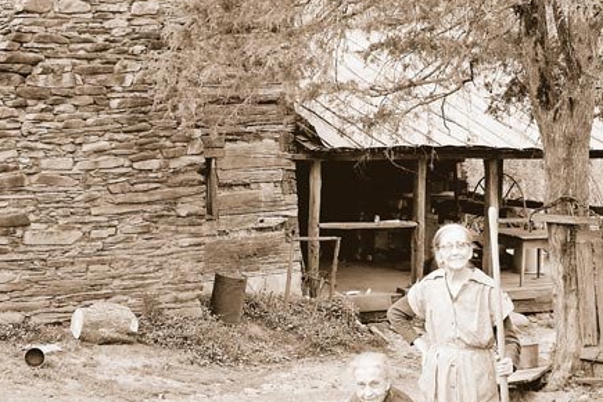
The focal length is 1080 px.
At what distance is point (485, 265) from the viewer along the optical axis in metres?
19.3

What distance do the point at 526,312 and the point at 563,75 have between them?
8.90m

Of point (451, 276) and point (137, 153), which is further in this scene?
point (137, 153)

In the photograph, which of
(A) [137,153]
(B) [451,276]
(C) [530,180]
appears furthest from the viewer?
(C) [530,180]

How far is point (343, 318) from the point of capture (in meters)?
16.4

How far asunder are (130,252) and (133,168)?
1.13 metres

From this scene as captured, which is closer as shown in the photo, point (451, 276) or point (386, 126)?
point (451, 276)

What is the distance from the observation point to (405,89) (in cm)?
1251

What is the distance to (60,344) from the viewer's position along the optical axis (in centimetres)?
1317

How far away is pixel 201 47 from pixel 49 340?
162 inches

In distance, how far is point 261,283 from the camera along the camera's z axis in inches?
666

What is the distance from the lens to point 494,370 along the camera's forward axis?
20.5 ft

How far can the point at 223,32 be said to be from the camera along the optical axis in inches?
519

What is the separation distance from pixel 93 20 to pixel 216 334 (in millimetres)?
4462

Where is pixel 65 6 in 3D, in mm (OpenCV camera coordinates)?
(-3046, -2526, 13725)

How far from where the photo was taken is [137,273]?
47.4ft

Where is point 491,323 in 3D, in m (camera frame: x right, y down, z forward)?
(1.04, 0.67, 6.17)

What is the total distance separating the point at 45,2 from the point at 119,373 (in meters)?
4.82

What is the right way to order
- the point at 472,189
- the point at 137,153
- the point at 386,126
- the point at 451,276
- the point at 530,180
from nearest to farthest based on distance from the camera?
the point at 451,276
the point at 137,153
the point at 386,126
the point at 472,189
the point at 530,180

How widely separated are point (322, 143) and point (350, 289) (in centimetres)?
300

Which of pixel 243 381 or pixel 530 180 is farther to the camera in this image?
pixel 530 180

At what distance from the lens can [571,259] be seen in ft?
37.3

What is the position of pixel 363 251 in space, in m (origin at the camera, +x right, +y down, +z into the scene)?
(1.25, 1.02, 22.36)
